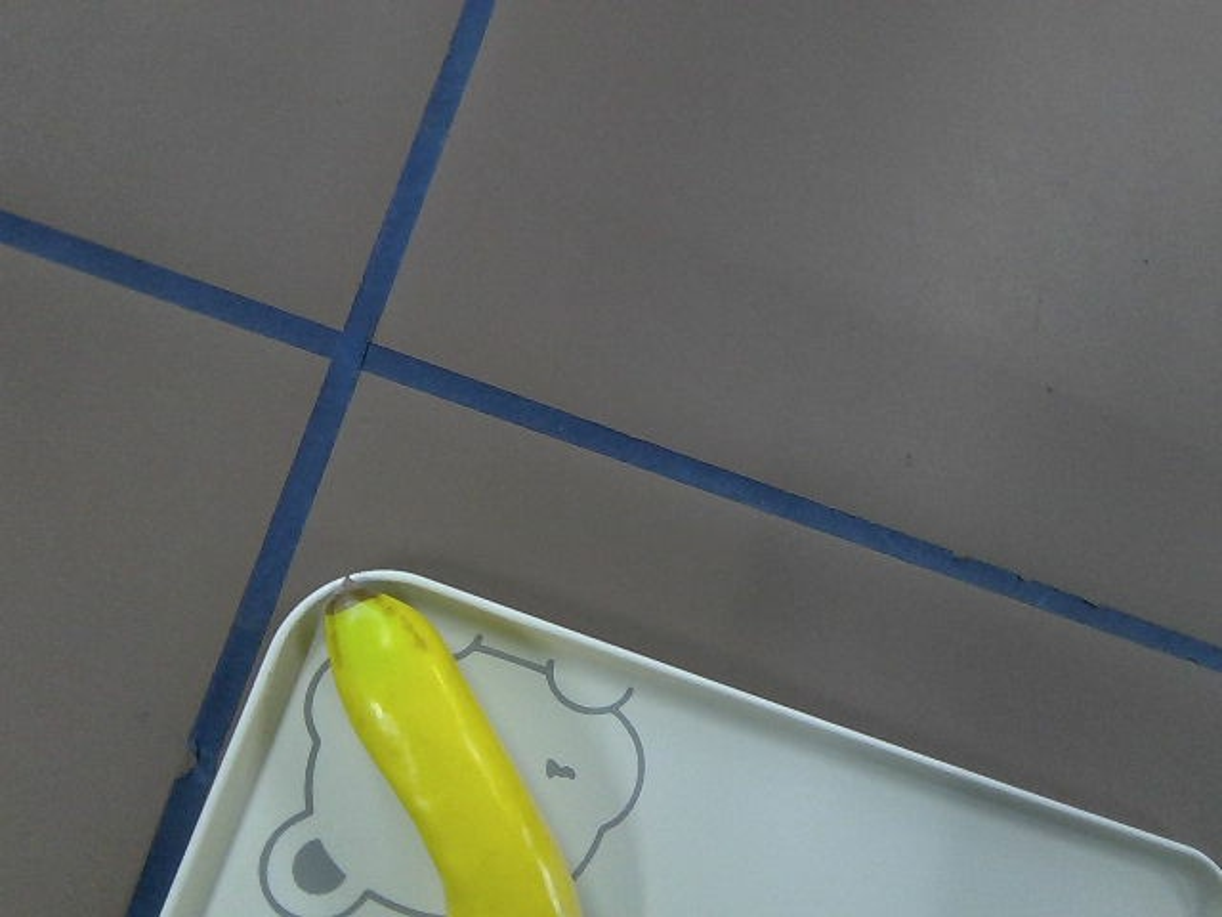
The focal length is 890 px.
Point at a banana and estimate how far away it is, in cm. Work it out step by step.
Location: (426, 734)
Endpoints: (392, 784), (495, 732)
Size in the image = √((495 − 392)² + (784 − 732)²) = 115 px
Real size ≈ 3.2 cm
Depth = focal length × real size ÷ size in the image = 890 × 3.2 ÷ 115 = 24.8 cm
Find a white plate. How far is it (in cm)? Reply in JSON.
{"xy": [694, 797], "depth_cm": 30.5}
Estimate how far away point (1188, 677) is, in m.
0.36
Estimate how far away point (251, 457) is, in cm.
28.2
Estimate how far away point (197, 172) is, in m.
0.29
